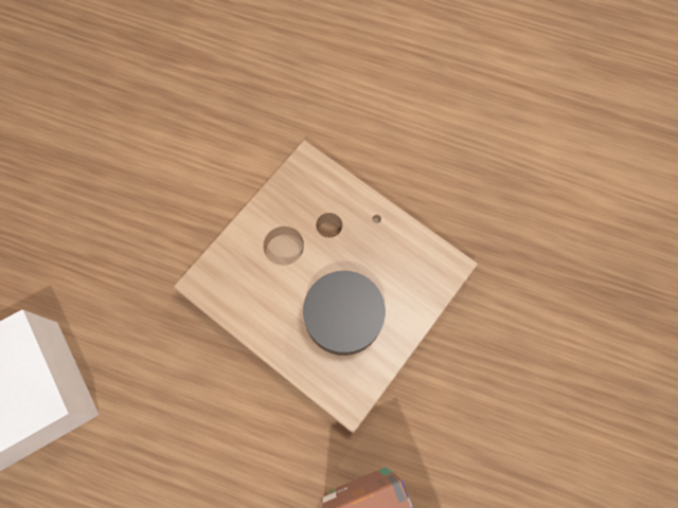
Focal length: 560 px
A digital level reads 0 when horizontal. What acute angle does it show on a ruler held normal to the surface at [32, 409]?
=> about 90°
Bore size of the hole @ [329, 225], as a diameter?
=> about 1.7 cm
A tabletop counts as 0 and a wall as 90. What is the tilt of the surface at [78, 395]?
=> about 90°
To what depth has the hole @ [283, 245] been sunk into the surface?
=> about 1.6 cm
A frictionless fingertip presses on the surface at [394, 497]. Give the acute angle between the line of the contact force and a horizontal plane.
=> about 90°
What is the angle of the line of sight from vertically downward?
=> about 17°
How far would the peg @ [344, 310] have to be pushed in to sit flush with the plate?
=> about 1.7 cm
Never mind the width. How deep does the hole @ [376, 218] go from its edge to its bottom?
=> about 0.7 cm
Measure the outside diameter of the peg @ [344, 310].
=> about 4.7 cm
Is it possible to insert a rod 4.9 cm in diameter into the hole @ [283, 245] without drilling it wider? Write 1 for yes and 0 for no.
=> 0
